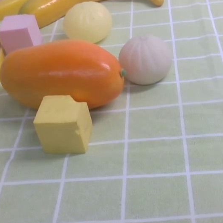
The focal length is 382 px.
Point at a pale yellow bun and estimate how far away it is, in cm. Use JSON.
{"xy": [87, 22], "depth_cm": 42.0}
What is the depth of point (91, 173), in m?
0.297
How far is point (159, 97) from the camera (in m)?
0.356
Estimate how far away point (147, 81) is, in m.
0.361
